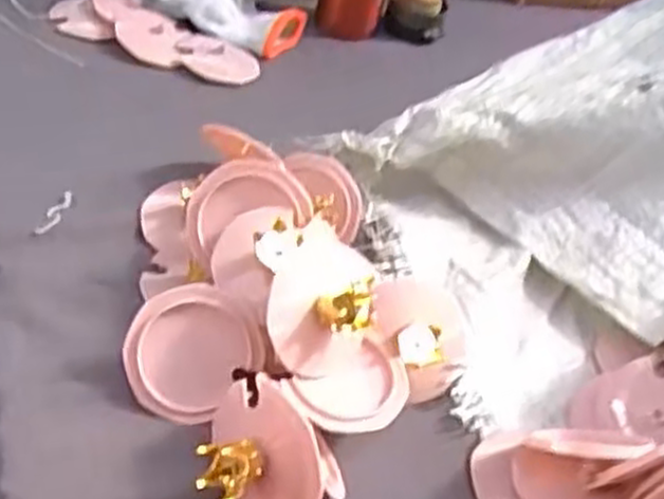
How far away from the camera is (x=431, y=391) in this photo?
50.9 cm

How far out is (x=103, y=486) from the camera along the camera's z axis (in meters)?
0.422

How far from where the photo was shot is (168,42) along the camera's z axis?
2.541 feet

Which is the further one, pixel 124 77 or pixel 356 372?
pixel 124 77

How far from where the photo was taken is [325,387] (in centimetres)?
46.5

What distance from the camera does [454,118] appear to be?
622mm

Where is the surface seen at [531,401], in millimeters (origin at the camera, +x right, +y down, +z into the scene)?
(125, 95, 530)

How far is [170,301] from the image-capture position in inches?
18.08

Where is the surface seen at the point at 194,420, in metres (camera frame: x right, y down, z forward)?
(-0.077, 0.095, 0.460)

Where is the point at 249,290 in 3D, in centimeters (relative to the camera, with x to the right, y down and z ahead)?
(-4.7, 2.3, 46.8)

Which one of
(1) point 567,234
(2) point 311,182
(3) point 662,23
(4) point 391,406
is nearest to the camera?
(4) point 391,406

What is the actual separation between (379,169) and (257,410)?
0.266 meters

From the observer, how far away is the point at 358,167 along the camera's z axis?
2.051ft

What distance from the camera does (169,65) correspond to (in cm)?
76.1

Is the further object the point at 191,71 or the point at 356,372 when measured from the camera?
the point at 191,71

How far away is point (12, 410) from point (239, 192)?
17.7cm

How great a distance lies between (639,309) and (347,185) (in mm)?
215

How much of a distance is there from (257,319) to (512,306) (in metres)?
0.203

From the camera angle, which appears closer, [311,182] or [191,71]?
[311,182]

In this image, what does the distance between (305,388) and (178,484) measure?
0.085 meters

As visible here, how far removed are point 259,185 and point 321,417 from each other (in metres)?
0.143

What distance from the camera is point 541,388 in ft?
1.782

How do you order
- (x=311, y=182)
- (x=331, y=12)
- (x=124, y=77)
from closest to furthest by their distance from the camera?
1. (x=311, y=182)
2. (x=124, y=77)
3. (x=331, y=12)
